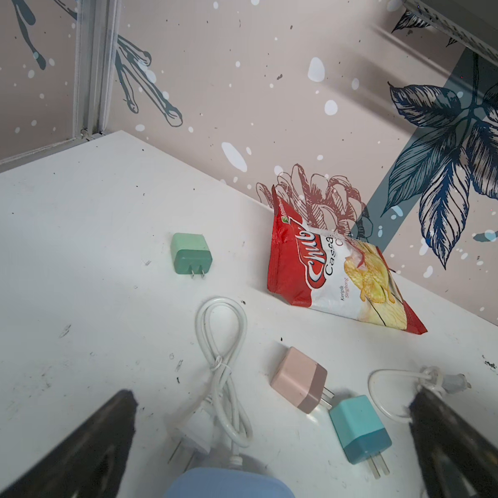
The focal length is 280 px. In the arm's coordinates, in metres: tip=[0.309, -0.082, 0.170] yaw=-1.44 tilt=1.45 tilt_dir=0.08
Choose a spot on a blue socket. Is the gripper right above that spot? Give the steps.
Blue socket: pixel (228, 482)
Going straight down, the gripper lands: below the picture
Gap right in the picture ≈ 0.032 m
Gap up in the picture ≈ 0.021 m
Picture right, in the arm's axes = (cos(yaw), sin(yaw)) = (cos(-1.44), sin(-1.44)) = (0.130, -0.991)
Picture up, in the arm's axes = (-sin(yaw), cos(yaw)) = (0.991, 0.130)
Move = gap right × picture right + gap up × picture up = 0.032 × (0.130, -0.991) + 0.021 × (0.991, 0.130) = (0.025, -0.029) m
New position = tip + move = (0.309, -0.082) + (0.025, -0.029) = (0.334, -0.111) m
Length of the move = √(0.025² + (-0.029)²) = 0.038 m
Lined up (within 0.02 m)? 0.038 ≥ 0.02, so no
